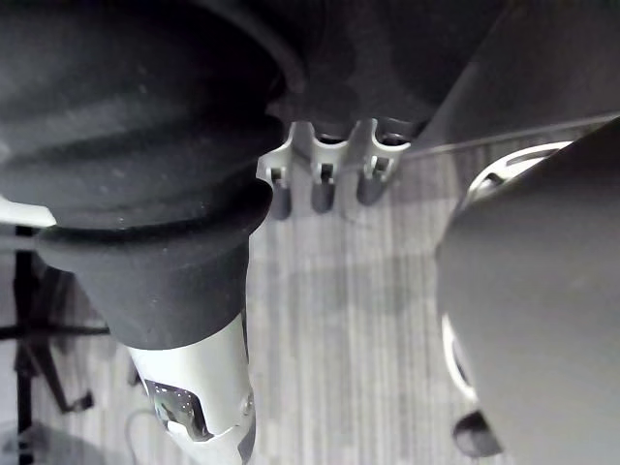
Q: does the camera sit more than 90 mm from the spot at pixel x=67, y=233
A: no
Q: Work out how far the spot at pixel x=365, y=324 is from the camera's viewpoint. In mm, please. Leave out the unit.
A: 604
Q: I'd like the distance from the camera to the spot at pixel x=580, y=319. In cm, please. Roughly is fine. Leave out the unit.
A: 9
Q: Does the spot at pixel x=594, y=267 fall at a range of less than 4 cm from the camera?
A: no
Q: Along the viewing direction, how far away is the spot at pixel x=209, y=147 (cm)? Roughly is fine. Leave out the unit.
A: 5
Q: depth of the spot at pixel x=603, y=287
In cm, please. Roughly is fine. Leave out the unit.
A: 9
